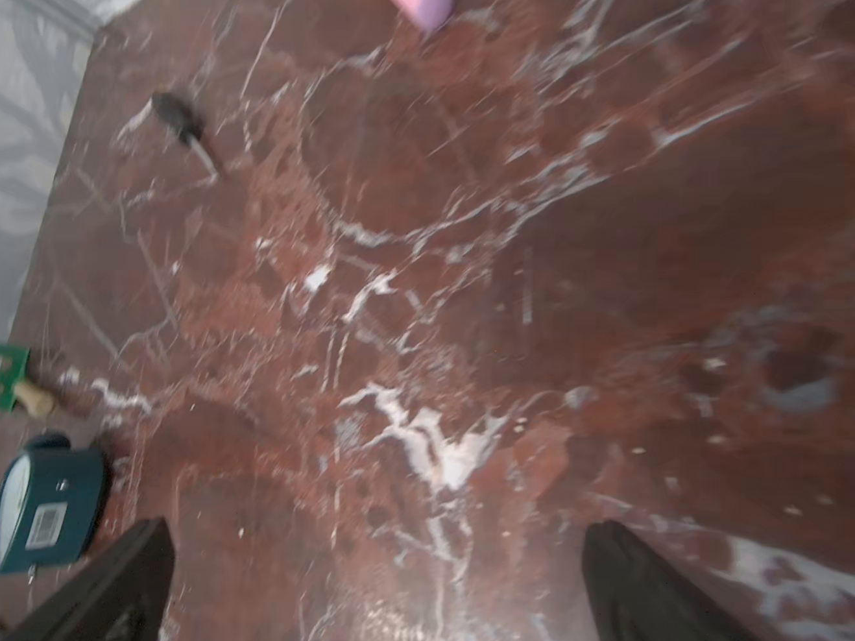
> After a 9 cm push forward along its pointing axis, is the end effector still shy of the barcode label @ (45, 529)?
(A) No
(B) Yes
B
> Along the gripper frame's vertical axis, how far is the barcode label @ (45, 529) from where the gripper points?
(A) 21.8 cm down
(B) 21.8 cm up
A
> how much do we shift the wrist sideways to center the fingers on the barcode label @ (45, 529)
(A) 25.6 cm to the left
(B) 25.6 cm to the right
A
